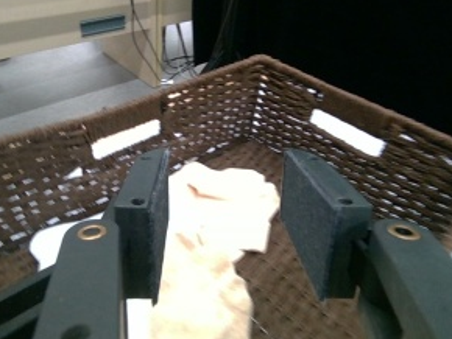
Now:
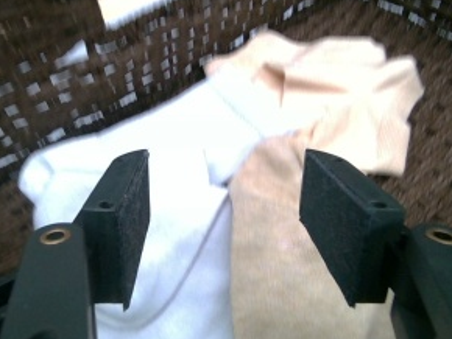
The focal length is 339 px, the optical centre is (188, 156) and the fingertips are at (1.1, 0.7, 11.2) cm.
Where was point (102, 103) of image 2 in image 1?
[84, 202]
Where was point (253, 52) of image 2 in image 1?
[184, 173]
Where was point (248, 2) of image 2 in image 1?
[180, 146]
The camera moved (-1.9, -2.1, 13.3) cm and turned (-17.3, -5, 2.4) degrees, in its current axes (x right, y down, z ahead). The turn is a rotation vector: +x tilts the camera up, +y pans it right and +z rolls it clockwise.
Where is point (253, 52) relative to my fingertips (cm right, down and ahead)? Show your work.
In image 1: (184, 173)
Lens distortion: small
Corrected for the turn = (184, 173) rotated by (17.3, 5, -2.4) degrees = (213, 68)
Disparity in x = 213 - 253 = -40 px
Pixels from centre = 213 - 188 = 25 px
Depth = (focal length × move right - pixels from centre × move ahead) / disparity = (339 × (-1.9) - 25 × 13.3) / (-40) = (-644.1 - 332.5) / (-40) = -976.6 / (-40) = 24.4 cm
Right of the camera = (x - centre x) × depth / focal length = (253 - 188) × 24.4 / 339 = 4.7 cm
Down from the camera = (y - centre y) × depth / focal length = (52 - 156) × 24.4 / 339 = -7.5 cm
From the fingertips = (right, down, depth) - fingertips = (4.7, -7.5, 24.4) - (1.1, 0.7, 11.2) = (3.6, -8.2, 13.2) cm
Between the fingers? no
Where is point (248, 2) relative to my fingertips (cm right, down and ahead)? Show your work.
In image 1: (180, 146)
Lens distortion: small
Corrected for the turn = (180, 146) rotated by (17.3, 5, -2.4) degrees = (208, 39)
Disparity in x = 208 - 248 = -40 px
Pixels from centre = 208 - 188 = 20 px
Depth = (focal length × move right - pixels from centre × move ahead) / disparity = (339 × (-1.9) - 20 × 13.3) / (-40) = (-644.1 - 266) / (-40) = -910.1 / (-40) = 22.8 cm
Right of the camera ≈ 4.1 cm
Down from the camera ≈ -10.5 cm
From the fingertips = (right, down, depth) - fingertips = (4.1, -10.5, 22.8) - (1.1, 0.7, 11.2) = (3.0, -11.2, 11.6) cm
Between the fingers? no
